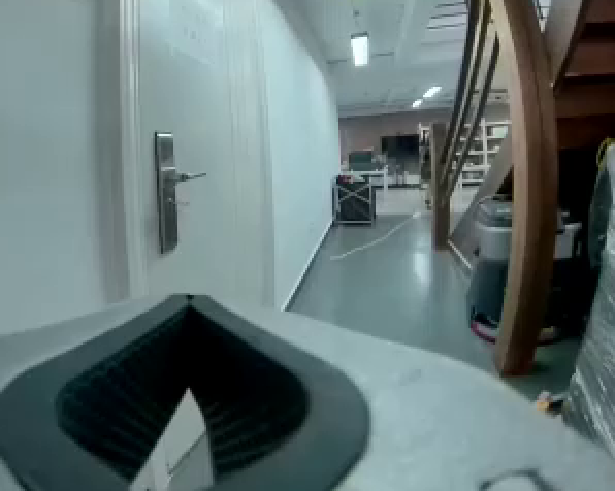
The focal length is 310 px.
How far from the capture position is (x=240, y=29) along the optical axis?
3.733ft

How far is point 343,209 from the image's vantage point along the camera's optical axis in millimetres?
4437

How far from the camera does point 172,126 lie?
0.76m

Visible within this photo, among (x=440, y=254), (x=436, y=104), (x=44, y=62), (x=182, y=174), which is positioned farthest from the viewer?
(x=436, y=104)

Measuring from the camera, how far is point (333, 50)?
11.393 feet

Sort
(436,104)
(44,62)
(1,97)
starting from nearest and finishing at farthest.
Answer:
(1,97), (44,62), (436,104)

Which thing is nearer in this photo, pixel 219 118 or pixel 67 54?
pixel 67 54

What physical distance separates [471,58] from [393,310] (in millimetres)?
1696

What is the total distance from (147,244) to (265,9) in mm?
1579

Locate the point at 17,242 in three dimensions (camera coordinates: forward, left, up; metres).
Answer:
(0.363, 0.441, -0.030)

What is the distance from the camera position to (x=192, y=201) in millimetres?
908

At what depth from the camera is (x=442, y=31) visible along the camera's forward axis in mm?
3414

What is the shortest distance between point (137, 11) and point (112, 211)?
50.2cm

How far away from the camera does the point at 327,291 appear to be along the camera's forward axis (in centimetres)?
256.5

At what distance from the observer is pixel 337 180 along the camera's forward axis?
169.45 inches

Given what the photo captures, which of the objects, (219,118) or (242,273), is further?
(242,273)

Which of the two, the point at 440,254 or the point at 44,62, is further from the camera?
the point at 440,254

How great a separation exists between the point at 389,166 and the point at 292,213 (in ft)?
8.79

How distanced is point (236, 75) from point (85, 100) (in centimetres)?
83.5

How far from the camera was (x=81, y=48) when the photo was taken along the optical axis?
1.310 feet

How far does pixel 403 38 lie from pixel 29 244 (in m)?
4.00

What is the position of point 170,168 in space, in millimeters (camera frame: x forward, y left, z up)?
(755, 356, 194)

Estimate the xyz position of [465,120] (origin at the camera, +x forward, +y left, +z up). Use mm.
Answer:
(2234, -1208, 821)
